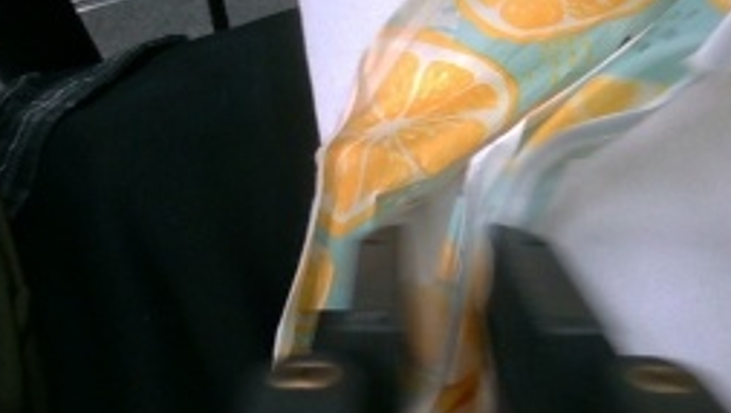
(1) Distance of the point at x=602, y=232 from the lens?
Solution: 10.8cm
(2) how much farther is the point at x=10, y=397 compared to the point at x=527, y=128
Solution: 8.6cm
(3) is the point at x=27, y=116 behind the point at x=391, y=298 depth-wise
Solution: yes
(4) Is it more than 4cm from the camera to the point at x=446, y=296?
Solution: yes
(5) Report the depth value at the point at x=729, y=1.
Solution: 9.9cm
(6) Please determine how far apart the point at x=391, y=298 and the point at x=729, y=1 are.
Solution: 7.3cm
